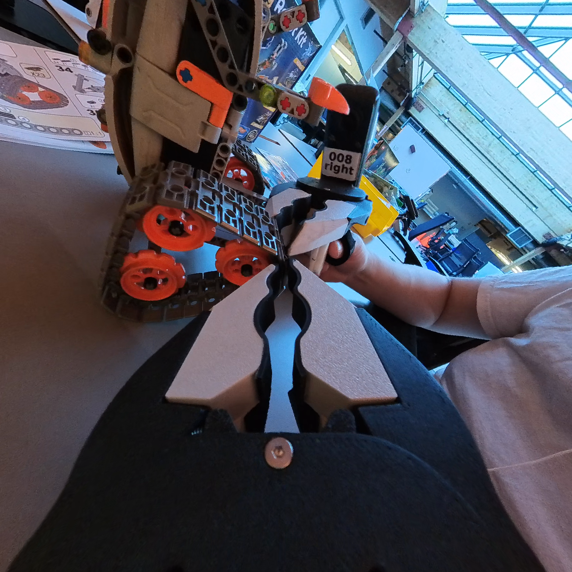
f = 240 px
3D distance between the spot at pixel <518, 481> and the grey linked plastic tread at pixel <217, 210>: 32.3cm.
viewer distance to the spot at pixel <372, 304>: 42.0cm.
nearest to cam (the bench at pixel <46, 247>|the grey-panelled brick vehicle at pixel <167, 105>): The grey-panelled brick vehicle.
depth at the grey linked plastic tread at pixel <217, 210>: 11.4cm.
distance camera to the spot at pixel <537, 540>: 18.1cm.
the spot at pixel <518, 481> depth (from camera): 20.6cm.
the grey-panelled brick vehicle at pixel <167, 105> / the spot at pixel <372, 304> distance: 39.0cm.
